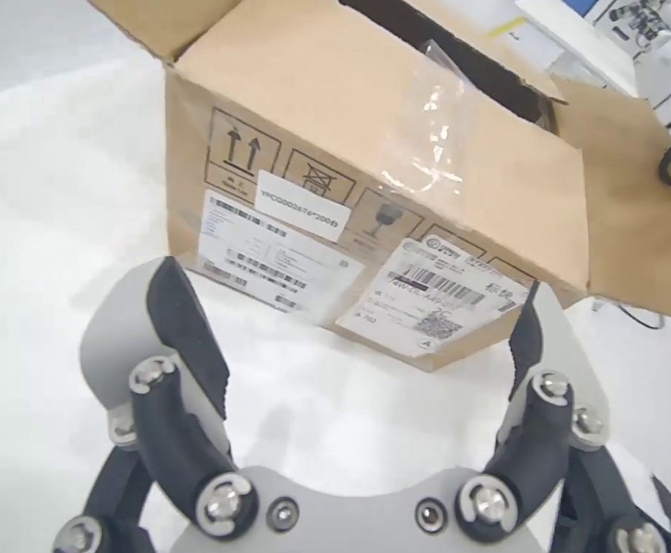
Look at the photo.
Prompt: How much distance separates the camera from the box seen at 378,172 in millimeters? Roughly is fine. Write numbers in words.
Response: One hundred sixty-one millimetres

Prompt: How distant is the box seen at 378,172 from the point at 359,339 in millimeters? Roughly is fine. Write numbers in words.
Response: One hundred sixty-seven millimetres

Prompt: What depth does the camera see the point at 444,355 at in millimeters? Roughly is fine. Write numbers in words.
Response: Two hundred seventy-three millimetres

Prompt: Distance of the point at 130,481 from the lens in millimeters? Roughly is fine. Write numbers in words.
Response: Seventy-eight millimetres

Prompt: Judging by depth only, is the point at 359,339 nearer to the viewer than the point at 240,412?
Response: No

